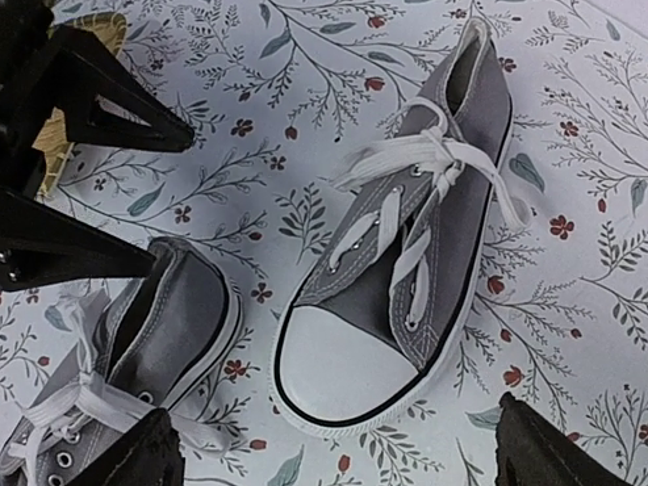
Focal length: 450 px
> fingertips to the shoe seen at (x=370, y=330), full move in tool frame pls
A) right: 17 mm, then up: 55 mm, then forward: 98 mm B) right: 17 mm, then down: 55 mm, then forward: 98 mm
B)
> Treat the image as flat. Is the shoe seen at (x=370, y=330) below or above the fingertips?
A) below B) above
B)
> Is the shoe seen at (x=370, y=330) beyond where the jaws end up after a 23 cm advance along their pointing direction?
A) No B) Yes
A)
